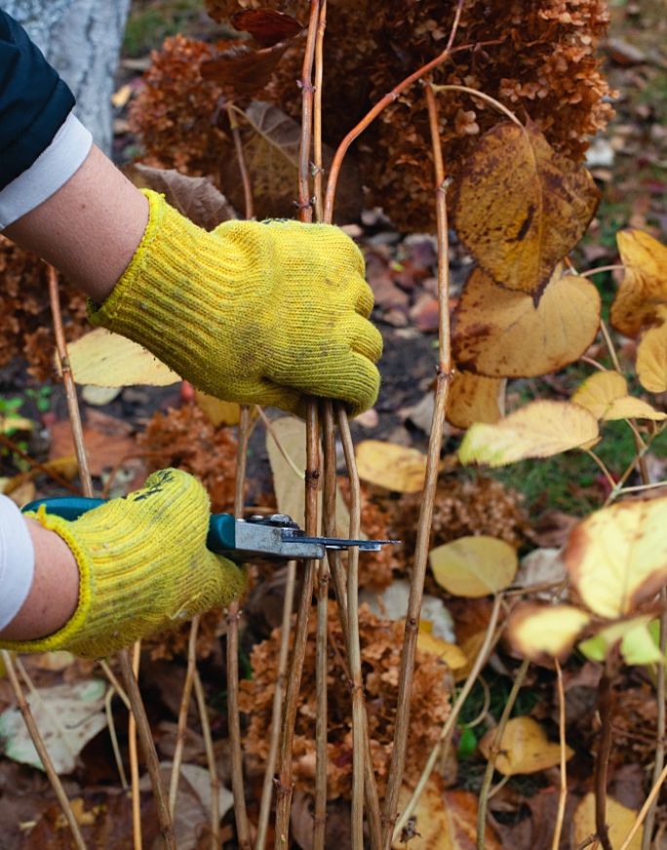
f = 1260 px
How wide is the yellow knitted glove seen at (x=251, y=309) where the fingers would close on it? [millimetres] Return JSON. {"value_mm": 106}
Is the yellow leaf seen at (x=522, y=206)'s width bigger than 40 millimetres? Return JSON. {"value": true}
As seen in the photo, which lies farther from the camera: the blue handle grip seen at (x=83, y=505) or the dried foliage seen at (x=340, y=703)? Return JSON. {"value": "dried foliage"}
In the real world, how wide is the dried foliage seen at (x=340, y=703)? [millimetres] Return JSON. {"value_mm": 139}
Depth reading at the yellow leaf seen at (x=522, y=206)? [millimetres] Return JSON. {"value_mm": 779}
